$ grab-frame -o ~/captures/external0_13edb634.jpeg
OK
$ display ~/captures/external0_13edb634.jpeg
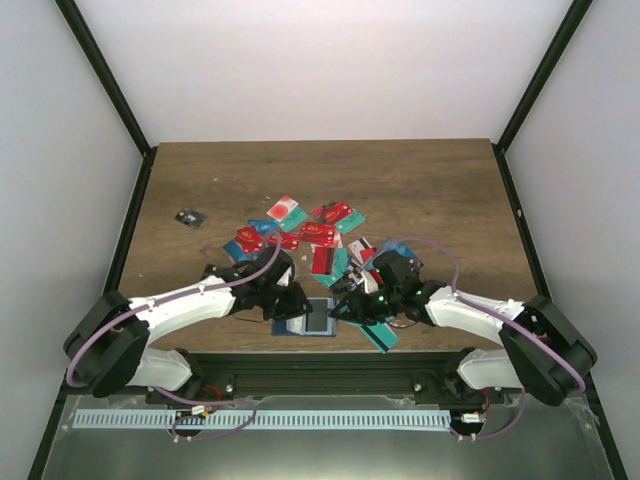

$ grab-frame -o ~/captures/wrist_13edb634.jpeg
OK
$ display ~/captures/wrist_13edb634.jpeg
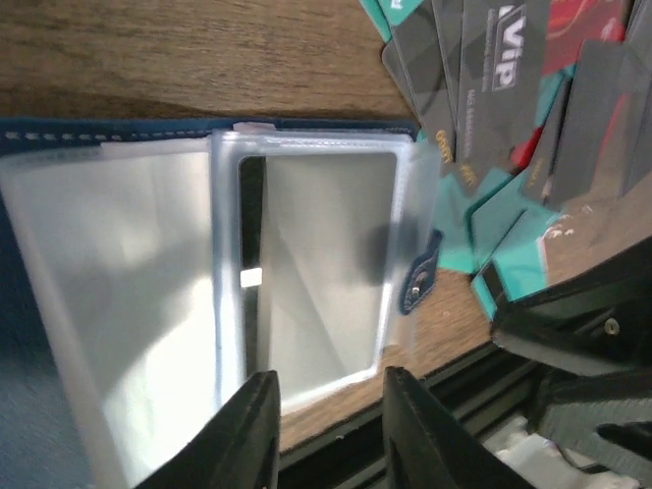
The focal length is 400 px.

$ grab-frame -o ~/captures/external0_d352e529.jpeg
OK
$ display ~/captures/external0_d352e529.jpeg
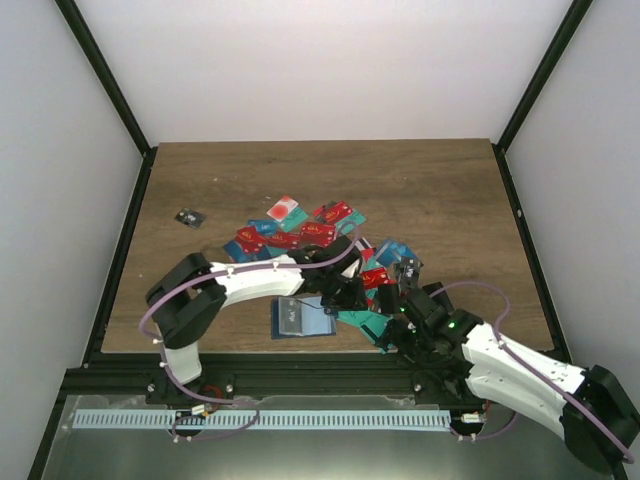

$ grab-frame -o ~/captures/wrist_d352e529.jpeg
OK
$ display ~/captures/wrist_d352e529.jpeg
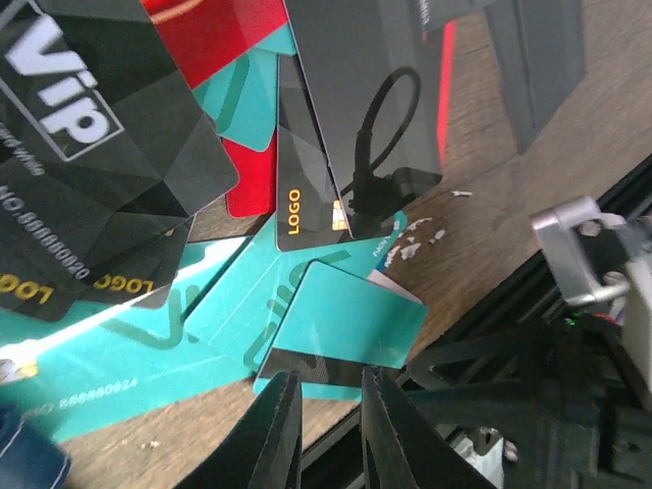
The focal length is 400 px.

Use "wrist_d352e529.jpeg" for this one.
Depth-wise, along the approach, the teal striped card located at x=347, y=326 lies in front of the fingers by 67 millimeters.
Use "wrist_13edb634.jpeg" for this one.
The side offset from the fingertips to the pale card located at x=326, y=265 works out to 2 millimeters to the left.
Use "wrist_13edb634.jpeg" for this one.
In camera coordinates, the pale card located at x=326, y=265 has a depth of 132 millimeters.
